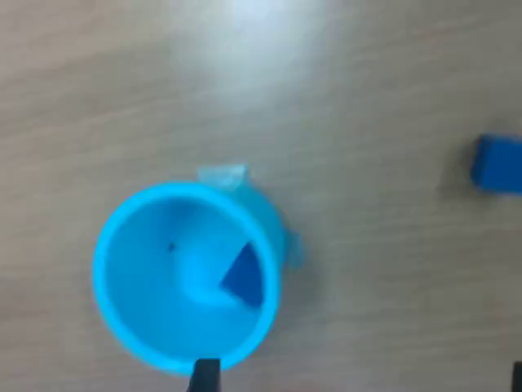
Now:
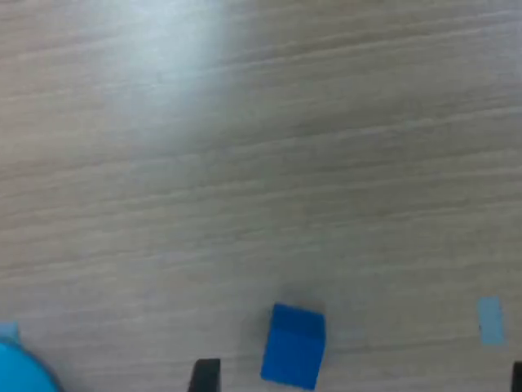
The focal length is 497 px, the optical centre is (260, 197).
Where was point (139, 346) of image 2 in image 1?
[352, 181]
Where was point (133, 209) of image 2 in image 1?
[351, 57]
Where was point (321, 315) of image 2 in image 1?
out of view
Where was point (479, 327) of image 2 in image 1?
out of view
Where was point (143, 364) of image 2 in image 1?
[354, 197]
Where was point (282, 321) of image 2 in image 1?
[497, 140]
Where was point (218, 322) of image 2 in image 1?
[425, 157]
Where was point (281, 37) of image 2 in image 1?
out of view
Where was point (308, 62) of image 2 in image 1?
out of view
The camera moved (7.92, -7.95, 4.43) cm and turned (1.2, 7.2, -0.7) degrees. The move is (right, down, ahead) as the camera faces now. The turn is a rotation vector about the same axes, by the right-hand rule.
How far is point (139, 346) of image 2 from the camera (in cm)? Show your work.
Match in image 1: (352, 181)
Lens distortion: small
With the camera's turn undone = (352, 181) rotated by (-1.2, -7.2, 0.7) degrees = (289, 192)
Disparity in y = 192 − 346 = -154 px
Pixels from centre = 192 − 197 = -5 px
Depth = (focal length × move down − pixels from centre × move ahead) ÷ disparity = (497 × (-7.95) − (-5) × 4.43) ÷ (-154) = (-3951.15 − (-22.15)) ÷ (-154) = -3929 ÷ (-154) = 25.5 cm
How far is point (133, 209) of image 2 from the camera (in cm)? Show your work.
Match in image 1: (351, 57)
Lens distortion: small
With the camera's turn undone = (351, 57) rotated by (-1.2, -7.2, 0.7) degrees = (289, 71)
Disparity in x = 289 − 133 = 156 px
Pixels from centre = 289 − 260 = 29 px
Depth = (focal length × move right − pixels from centre × move ahead) ÷ disparity = (497 × 7.92 − 29 × 4.43) ÷ 156 = (3936.24 − 128.47) ÷ 156 = 3807.77 ÷ 156 = 24.4 cm
